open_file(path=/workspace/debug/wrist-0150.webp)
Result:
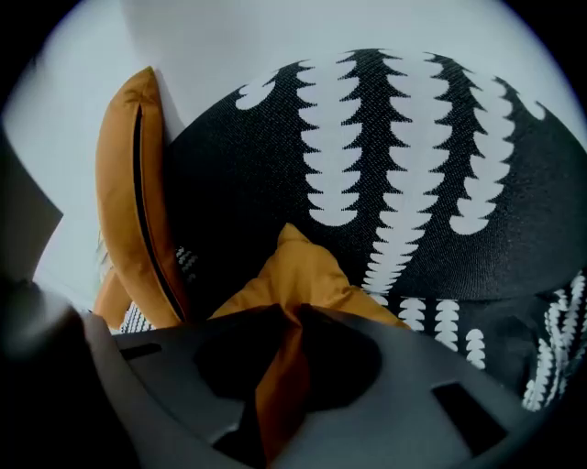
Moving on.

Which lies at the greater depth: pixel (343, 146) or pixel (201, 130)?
pixel (201, 130)
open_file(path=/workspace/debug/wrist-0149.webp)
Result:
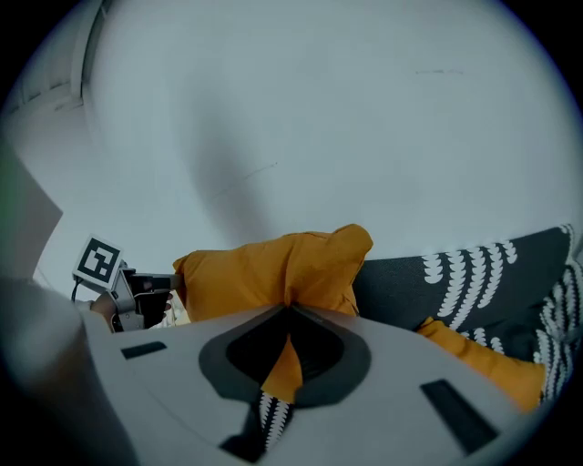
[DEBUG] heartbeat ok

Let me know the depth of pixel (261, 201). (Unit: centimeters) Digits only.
33.0
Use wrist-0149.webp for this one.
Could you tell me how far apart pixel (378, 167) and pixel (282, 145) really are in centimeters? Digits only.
17.6
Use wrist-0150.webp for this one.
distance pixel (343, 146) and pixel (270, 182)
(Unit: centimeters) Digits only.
8.0
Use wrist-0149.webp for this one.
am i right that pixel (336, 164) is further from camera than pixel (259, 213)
no
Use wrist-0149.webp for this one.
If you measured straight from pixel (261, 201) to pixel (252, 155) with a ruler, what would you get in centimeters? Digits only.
11.0
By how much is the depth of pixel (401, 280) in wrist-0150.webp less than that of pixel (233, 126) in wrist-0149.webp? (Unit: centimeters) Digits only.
8.3
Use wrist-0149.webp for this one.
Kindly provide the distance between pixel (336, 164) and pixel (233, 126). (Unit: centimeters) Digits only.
22.7
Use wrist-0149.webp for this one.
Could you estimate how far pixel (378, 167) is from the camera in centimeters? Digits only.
19.7
